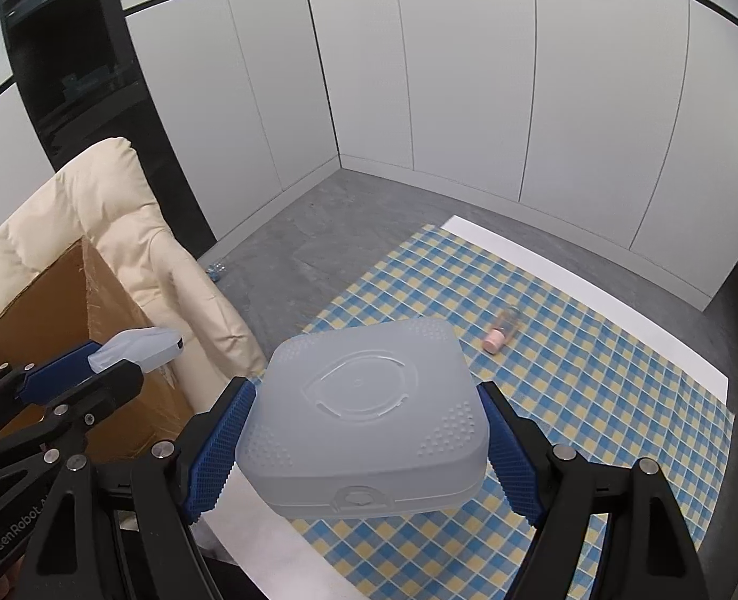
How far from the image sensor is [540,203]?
3.444ft

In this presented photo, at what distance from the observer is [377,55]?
994 mm

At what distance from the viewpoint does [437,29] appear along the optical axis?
0.790 metres

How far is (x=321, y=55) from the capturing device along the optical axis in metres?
1.117

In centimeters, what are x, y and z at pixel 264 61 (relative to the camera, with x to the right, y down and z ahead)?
(-38.7, -89.7, 95.0)

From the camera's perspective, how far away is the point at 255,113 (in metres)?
1.050

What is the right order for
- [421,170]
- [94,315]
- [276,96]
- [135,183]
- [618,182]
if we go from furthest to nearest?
[421,170] > [276,96] > [618,182] > [135,183] > [94,315]

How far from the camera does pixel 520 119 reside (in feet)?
2.878

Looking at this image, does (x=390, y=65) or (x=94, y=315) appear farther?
(x=390, y=65)

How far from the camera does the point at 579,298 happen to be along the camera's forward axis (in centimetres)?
37.9

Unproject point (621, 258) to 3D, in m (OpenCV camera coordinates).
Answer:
(0.938, -0.149, 0.946)

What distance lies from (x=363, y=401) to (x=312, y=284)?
1.001m

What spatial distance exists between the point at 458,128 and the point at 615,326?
37.96 inches

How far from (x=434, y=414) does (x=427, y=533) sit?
0.231 meters

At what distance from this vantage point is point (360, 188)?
4.672 ft

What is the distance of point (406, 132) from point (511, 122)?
44.5 cm

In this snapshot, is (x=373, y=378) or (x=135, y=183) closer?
(x=373, y=378)
